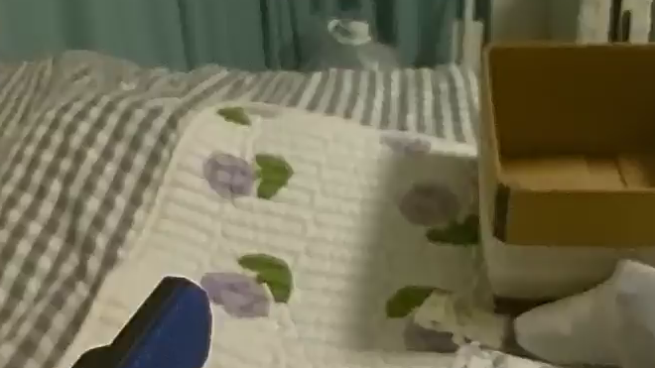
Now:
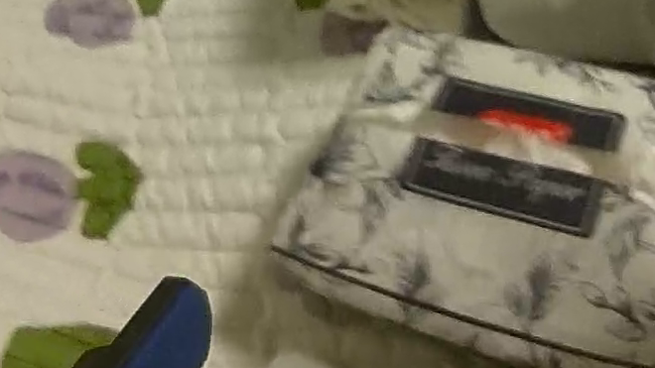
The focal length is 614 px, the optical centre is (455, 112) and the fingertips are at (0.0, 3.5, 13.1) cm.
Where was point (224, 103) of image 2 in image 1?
out of view
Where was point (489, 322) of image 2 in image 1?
out of view
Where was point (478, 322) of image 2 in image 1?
out of view
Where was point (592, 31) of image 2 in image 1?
[585, 348]
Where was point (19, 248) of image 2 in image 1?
out of view
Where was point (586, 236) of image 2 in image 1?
out of view
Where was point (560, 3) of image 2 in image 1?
[566, 331]
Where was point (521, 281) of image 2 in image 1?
out of view
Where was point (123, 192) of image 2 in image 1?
out of view
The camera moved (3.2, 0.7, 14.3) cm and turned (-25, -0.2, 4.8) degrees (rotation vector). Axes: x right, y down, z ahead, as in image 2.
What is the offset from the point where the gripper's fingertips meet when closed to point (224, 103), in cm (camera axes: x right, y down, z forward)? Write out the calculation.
Match in image 1: out of view, so can't triangulate
Estimated depth ≈ 23.4 cm
Right of the camera ≈ -9.3 cm
Down from the camera ≈ -0.4 cm
Offset = (right, down, depth) - fingertips = (-9.3, -0.4, 23.4) - (0.0, 3.5, 13.1) = (-9.3, -3.9, 10.3) cm
Between the fingers? no
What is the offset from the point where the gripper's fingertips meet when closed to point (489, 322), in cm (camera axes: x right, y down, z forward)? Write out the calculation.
Match in image 1: out of view, so can't triangulate
Estimated depth ≈ 14.0 cm
Right of the camera ≈ 0.8 cm
Down from the camera ≈ 5.0 cm
Offset = (right, down, depth) - fingertips = (0.8, 5.0, 14.0) - (0.0, 3.5, 13.1) = (0.8, 1.5, 0.9) cm
Between the fingers? maybe
